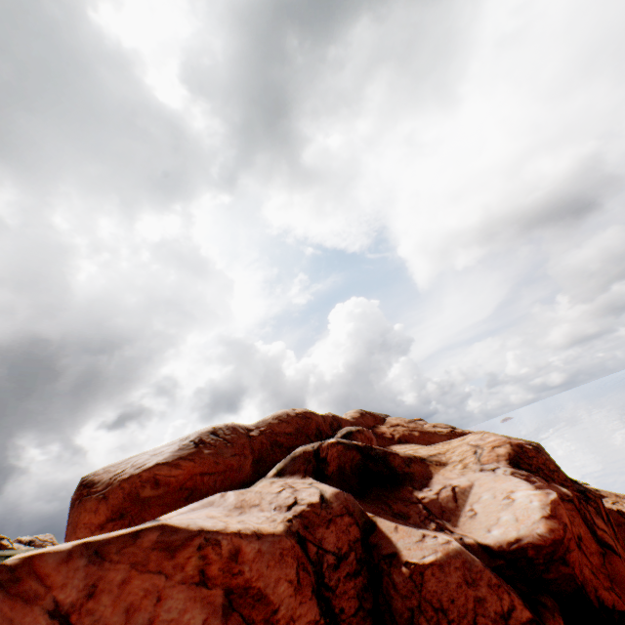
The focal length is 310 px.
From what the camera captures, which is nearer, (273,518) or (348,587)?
(348,587)

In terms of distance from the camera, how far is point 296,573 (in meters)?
12.5

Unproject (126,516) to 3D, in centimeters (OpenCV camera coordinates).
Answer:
(-1173, 1284, 1970)

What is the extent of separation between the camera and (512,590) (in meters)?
12.9

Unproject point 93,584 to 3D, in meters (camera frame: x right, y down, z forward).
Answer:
(-6.65, 8.25, 9.48)

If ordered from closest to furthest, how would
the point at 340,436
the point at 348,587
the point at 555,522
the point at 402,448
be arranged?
the point at 348,587, the point at 555,522, the point at 340,436, the point at 402,448

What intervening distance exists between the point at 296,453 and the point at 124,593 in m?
13.3

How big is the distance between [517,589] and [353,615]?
7.37m

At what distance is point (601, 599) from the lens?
13.7 m

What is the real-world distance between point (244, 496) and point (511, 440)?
20462mm

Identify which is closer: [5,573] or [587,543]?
[5,573]

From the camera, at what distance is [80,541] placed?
10.1 metres

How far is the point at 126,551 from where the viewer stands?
34.8 feet

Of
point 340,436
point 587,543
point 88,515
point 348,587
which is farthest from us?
point 340,436

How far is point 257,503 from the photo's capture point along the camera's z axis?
53.7ft

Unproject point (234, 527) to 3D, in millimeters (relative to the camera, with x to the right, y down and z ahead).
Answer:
(-3177, 8812, 12789)

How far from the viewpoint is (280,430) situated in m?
26.9

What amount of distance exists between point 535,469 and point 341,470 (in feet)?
41.8

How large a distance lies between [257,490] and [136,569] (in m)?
8.09

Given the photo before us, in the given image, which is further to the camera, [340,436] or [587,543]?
[340,436]

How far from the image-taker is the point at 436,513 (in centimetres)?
1786

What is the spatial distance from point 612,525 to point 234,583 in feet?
76.7

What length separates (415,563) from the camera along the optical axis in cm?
1319
